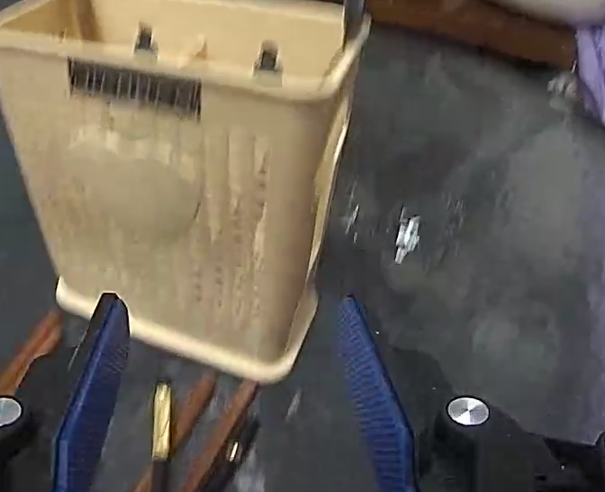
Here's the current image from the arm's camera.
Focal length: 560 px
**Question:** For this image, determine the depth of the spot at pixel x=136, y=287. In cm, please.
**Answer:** Maybe 25.2 cm.

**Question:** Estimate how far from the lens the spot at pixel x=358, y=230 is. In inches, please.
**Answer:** 13.9 in or so.

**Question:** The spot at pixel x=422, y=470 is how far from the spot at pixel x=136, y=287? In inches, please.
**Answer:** The distance is about 7.9 in.

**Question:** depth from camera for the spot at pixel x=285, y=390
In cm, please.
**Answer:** It's 26.0 cm away.

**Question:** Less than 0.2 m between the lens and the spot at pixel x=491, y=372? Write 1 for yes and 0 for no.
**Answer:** 0

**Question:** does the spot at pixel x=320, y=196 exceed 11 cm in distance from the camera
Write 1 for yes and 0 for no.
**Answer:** 1

